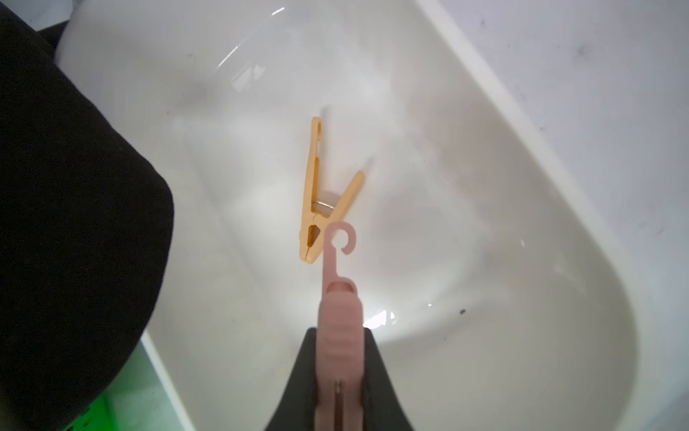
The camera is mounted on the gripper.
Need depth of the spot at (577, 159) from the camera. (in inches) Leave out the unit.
4.7
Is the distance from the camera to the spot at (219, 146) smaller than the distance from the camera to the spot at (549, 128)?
No
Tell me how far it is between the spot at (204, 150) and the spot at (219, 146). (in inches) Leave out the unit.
0.5
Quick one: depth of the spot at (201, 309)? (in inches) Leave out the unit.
5.0
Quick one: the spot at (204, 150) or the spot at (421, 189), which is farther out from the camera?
spot at (204, 150)
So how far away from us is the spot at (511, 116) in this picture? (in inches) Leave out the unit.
2.7
